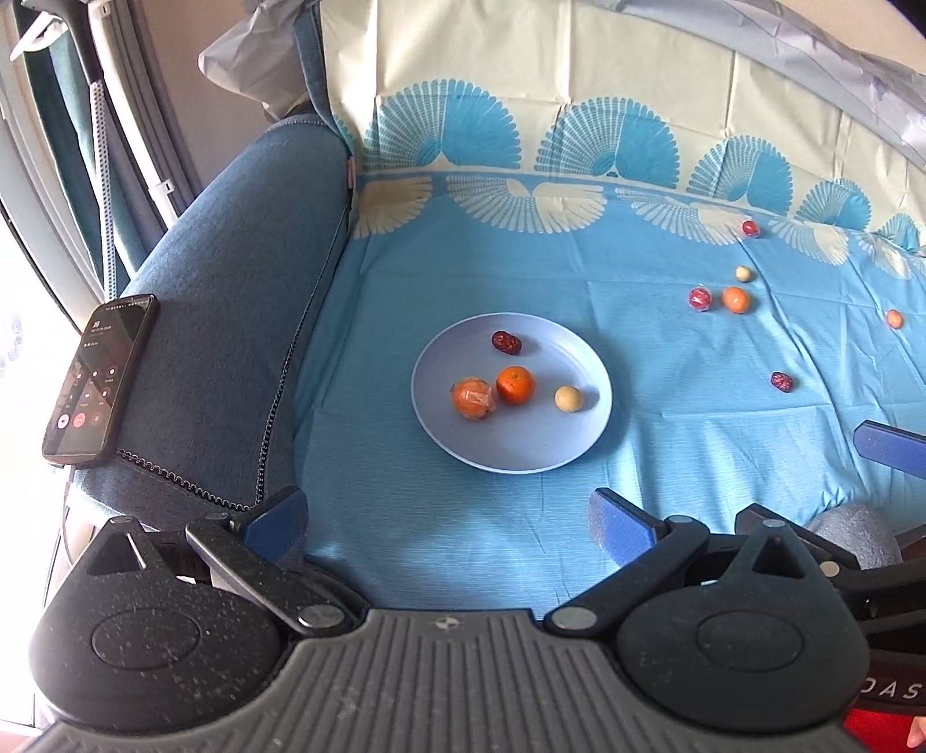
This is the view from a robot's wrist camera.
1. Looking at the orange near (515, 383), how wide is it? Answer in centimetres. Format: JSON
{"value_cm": 3.6}
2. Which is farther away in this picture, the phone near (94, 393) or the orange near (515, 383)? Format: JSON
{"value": "orange"}
